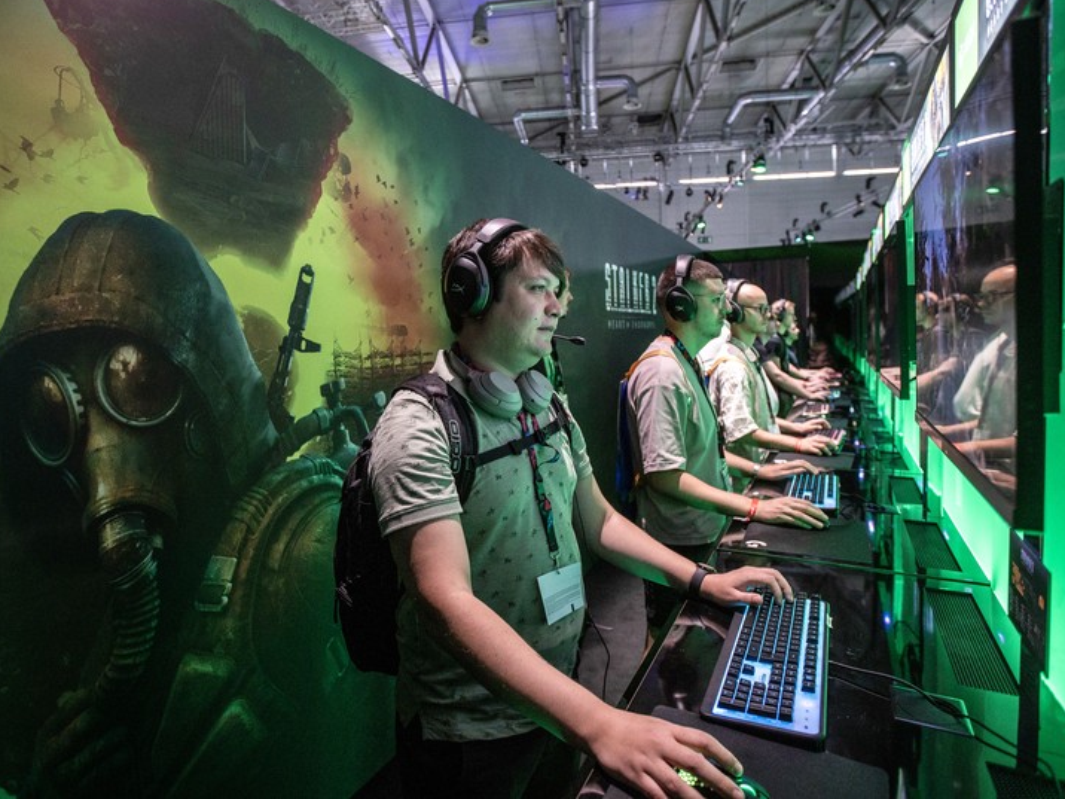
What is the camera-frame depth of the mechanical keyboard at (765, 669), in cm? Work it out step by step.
Edge pixels: (802, 594), (803, 742)
Physical size across the view: about 25.4 cm
Apparent size = sqrt((803 - 802)^2 + (742 - 594)^2) = 148 px
Focal length: about 640 px
Distance = focal length * physical size / apparent size = 640 * 25.4 / 148 = 109.8 cm
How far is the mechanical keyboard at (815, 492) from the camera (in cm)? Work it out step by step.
Edge pixels: (784, 492), (839, 492)
Physical size across the view: about 21.3 cm
Apparent size = 839 - 784 = 55 px
Distance = focal length * physical size / apparent size = 640 * 21.3 / 55 = 247.9 cm
